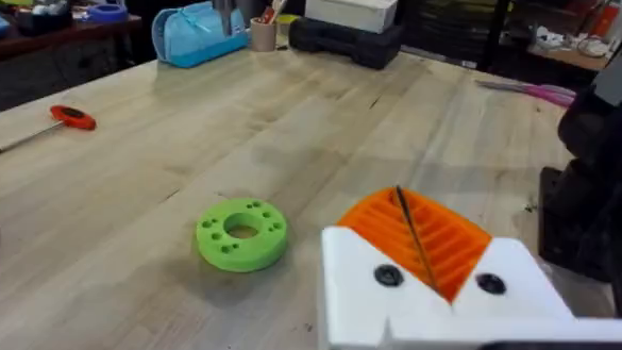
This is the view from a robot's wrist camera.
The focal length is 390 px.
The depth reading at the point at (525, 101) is 78.3 cm.
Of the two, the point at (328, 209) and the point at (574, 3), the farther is the point at (574, 3).
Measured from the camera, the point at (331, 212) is 45.2 cm away.
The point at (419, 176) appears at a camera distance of 53.1 cm.
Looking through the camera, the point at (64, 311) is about 31.4 cm away.
